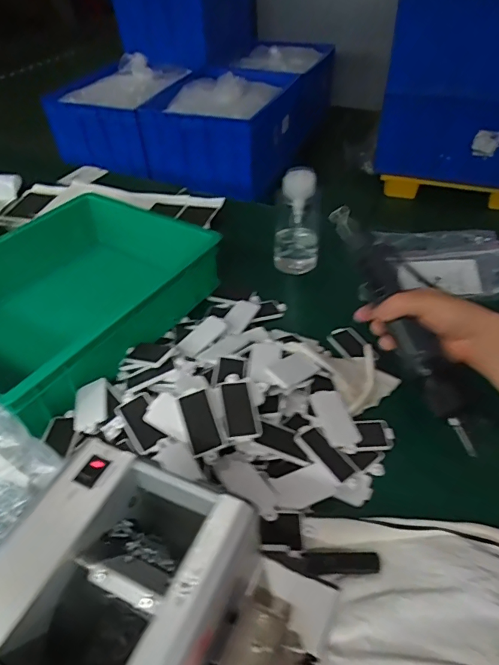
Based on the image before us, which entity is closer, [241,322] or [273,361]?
[273,361]

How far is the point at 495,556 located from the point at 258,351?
0.916 ft

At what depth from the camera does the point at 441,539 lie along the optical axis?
1.221ft

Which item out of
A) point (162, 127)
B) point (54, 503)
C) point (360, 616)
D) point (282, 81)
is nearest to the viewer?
point (54, 503)

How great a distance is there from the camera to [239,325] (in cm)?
57.0

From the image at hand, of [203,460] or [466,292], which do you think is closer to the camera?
[203,460]

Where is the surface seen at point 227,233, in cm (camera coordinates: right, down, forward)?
(-3.5, -15.8, 72.3)

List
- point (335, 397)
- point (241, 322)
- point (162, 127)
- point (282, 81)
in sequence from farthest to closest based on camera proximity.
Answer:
point (282, 81) > point (162, 127) > point (241, 322) > point (335, 397)

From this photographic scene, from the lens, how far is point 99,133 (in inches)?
75.08

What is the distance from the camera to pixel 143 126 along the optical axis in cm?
184.8

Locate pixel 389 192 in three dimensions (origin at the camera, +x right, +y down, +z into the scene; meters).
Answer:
(0.681, -0.684, 2.219)

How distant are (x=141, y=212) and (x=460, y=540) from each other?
547 mm

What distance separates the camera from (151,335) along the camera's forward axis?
1.831 ft

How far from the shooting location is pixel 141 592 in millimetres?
244

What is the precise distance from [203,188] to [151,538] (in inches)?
70.78

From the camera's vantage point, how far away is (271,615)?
256mm

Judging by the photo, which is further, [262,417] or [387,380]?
[387,380]

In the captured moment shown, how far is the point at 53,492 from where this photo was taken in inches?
10.68

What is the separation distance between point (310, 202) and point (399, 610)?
465 mm

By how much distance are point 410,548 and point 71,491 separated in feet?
0.89

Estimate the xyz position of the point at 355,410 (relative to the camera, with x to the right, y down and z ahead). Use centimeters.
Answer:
(10.9, 8.0, 46.9)

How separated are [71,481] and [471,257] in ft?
1.95

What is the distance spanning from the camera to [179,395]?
0.42 meters
